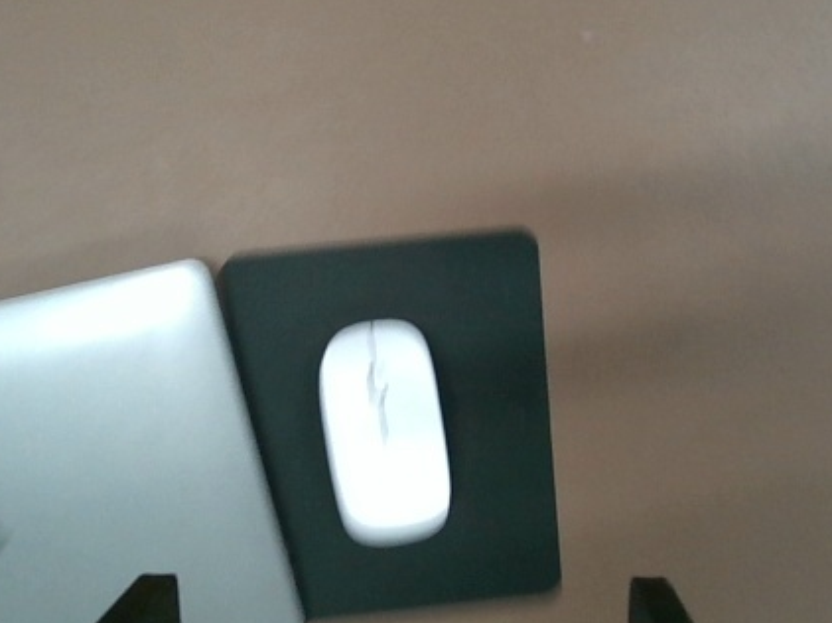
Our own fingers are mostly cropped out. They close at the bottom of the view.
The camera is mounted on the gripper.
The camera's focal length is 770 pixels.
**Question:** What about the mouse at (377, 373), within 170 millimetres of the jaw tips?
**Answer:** No.

